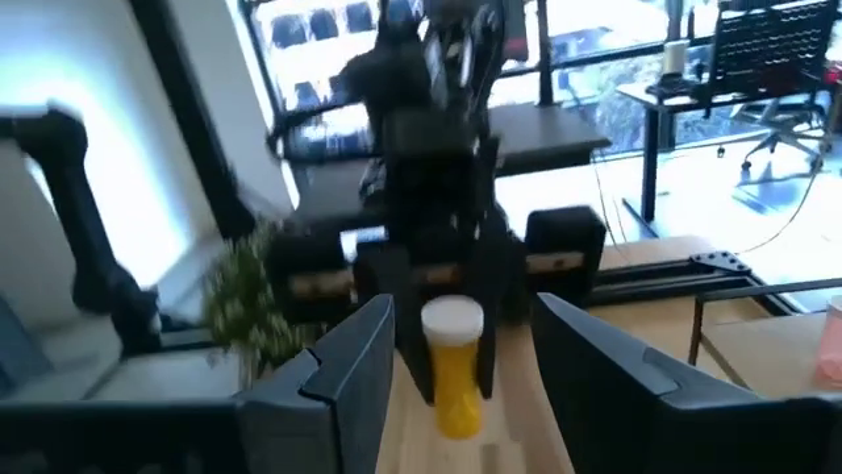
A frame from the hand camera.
Query: How big a vertical shift, in the tool frame, aims the gripper at the white cap at (451, 314)? Measure in cm.
Result: To bring the jaws onto the white cap at (451, 314) vertically in the wrist view, the gripper should travel 4.1 centimeters down.
Query: How big is the sideways gap from the hand to the white cap at (451, 314), and which way? Measure in cm.
Result: Measured left/right from the fingertips, the white cap at (451, 314) sits 0.1 centimeters left.
Query: In the direction the gripper is pointing, how far off is the white cap at (451, 314)? Measure in cm.
Result: Along the tool axis, the white cap at (451, 314) sits beyond the tool tip by 6.7 centimeters.
